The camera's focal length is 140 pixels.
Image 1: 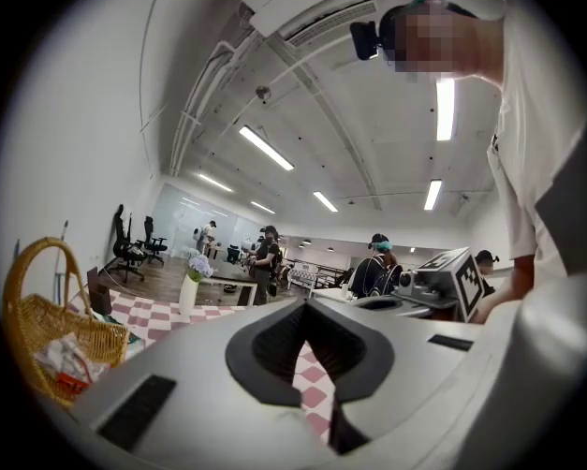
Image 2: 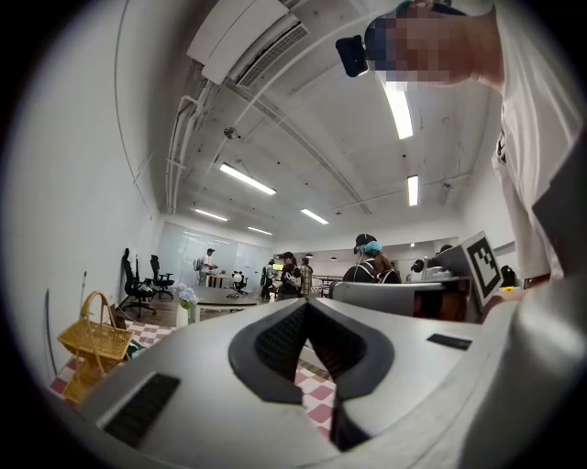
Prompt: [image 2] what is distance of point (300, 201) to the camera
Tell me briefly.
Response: Around 4.63 m.

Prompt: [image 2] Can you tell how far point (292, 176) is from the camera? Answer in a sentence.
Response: It's about 3.38 m away.

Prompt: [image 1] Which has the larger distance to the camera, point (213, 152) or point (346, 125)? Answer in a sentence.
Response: It would be point (213, 152).

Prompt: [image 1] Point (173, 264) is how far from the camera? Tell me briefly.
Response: About 3.18 m from the camera.

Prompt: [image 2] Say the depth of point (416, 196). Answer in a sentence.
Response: It's roughly 2.44 m from the lens.

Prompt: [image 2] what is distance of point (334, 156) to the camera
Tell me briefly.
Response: Roughly 2.55 m.

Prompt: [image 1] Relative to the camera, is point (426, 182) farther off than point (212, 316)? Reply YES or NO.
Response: YES

